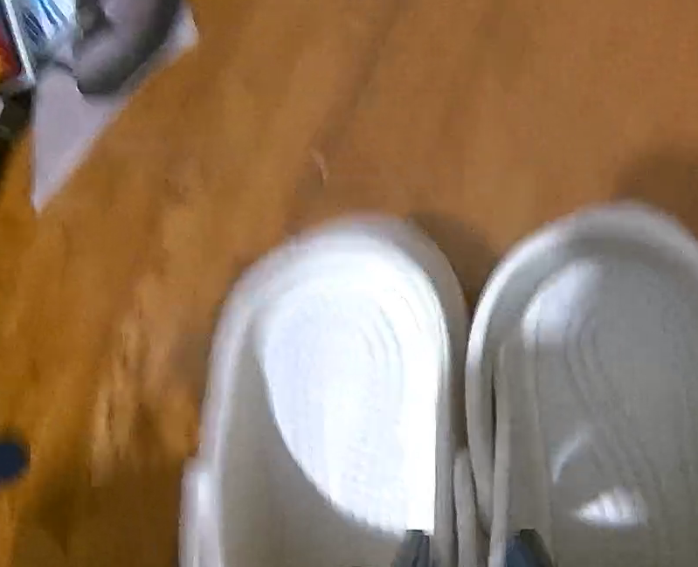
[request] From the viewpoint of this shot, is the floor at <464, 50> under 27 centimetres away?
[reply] No.
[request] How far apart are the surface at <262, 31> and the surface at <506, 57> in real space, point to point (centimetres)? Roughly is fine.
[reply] 20
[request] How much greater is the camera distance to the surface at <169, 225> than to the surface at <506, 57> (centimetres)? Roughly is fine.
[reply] 11
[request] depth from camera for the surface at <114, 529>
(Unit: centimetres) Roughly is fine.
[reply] 39
